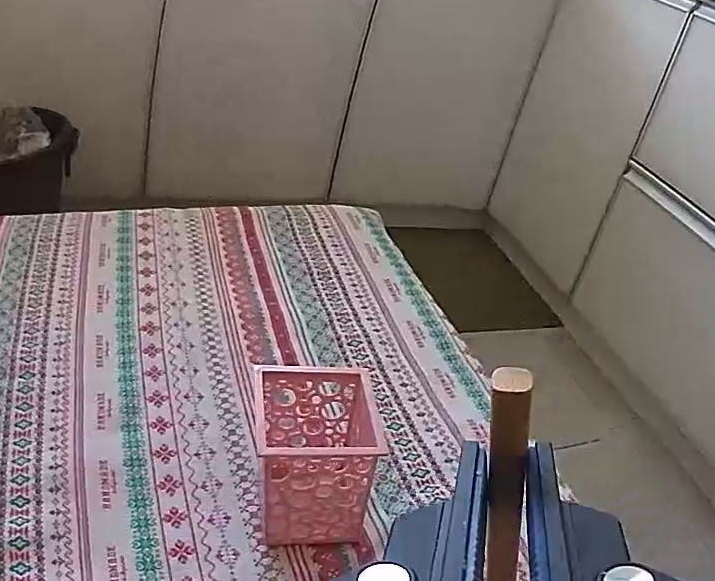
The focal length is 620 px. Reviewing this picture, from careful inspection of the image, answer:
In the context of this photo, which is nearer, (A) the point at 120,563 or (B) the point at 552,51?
(A) the point at 120,563

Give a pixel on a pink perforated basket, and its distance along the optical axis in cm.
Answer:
(316, 453), 34.0 cm

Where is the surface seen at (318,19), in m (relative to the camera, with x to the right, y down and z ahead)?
(-0.094, -0.502, 1.081)

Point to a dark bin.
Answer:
(2,157)

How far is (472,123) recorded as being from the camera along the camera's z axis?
1.31 m

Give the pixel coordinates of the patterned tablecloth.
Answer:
(42, 418)

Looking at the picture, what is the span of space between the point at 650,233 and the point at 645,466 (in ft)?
1.32

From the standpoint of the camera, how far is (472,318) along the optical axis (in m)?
1.21

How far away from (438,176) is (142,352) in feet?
3.22

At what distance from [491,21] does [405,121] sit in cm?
27.7

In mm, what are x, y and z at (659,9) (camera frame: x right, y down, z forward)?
(500, -505, 907)

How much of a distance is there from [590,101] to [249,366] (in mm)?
892

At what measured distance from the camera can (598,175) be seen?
3.546ft

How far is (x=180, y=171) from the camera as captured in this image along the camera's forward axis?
1184mm

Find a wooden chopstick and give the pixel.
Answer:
[506,426]

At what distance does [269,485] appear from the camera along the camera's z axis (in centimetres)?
35.2

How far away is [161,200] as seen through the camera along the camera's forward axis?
47.55 inches

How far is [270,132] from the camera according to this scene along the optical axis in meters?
1.19

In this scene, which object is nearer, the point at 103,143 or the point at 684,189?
the point at 684,189

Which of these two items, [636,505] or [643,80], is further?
[643,80]

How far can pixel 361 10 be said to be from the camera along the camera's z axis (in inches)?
43.03
